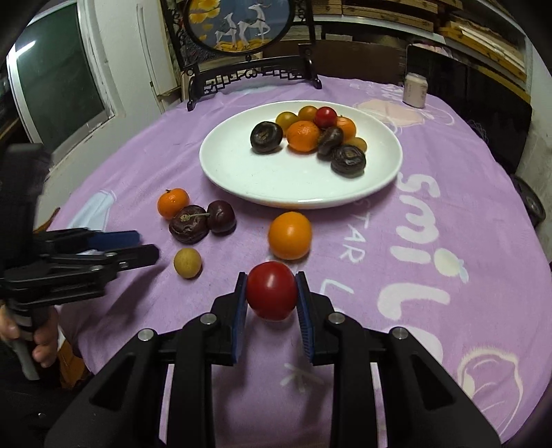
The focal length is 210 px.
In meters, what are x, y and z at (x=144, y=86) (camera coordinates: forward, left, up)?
(1.020, 0.891, 0.953)

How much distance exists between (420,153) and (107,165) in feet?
2.048

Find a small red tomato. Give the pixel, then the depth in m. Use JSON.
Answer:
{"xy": [272, 290], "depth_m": 0.100}

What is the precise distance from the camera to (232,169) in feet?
0.838

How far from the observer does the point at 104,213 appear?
9.46 inches

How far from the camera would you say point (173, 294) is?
163 mm

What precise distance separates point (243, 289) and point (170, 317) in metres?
0.095

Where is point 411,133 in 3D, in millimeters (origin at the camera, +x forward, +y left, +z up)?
(294, -246, 164)

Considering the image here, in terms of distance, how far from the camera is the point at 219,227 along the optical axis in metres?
0.190

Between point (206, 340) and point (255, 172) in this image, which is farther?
point (255, 172)

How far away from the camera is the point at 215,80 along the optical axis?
0.521 metres

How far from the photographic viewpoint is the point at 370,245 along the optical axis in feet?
0.569

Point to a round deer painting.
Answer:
[240, 25]

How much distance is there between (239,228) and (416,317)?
176 mm

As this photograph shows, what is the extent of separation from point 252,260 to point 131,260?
10.3cm

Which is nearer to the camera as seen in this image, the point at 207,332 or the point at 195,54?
the point at 207,332

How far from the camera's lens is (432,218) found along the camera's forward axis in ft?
0.588

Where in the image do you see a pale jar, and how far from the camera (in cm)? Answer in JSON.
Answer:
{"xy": [414, 89], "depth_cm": 36.3}

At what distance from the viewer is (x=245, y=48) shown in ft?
1.462

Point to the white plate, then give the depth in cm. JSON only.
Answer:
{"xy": [241, 179], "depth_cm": 24.2}

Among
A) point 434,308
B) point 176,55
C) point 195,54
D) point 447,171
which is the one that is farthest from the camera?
point 195,54
